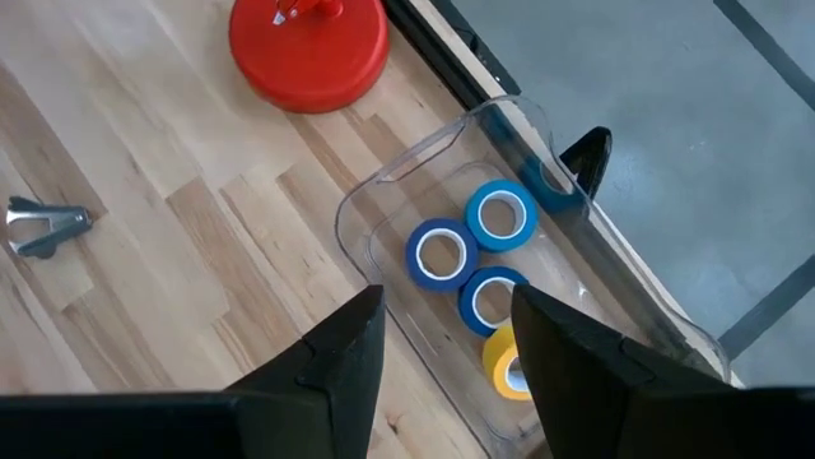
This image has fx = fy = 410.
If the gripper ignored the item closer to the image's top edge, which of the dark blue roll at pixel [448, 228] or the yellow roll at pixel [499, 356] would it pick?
the yellow roll
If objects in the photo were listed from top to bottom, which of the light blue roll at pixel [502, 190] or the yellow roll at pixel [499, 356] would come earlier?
the light blue roll
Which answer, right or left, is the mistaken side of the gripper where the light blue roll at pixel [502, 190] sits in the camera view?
left
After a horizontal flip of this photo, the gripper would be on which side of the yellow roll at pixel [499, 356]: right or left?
right
